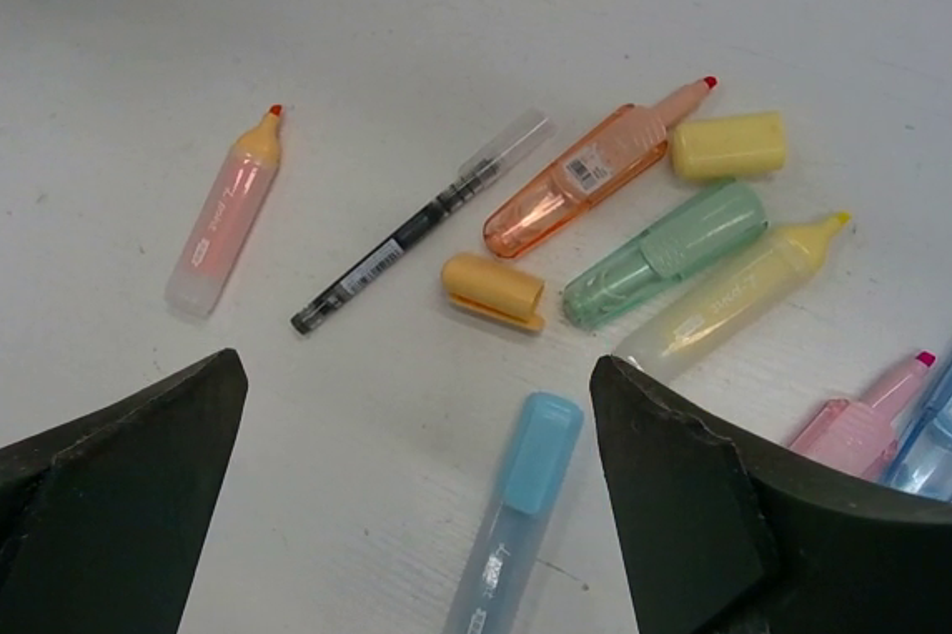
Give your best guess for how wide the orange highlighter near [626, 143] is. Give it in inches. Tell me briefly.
roughly 1.0 inches
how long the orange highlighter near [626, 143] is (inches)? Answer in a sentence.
I'd put the orange highlighter near [626, 143] at 4.6 inches.
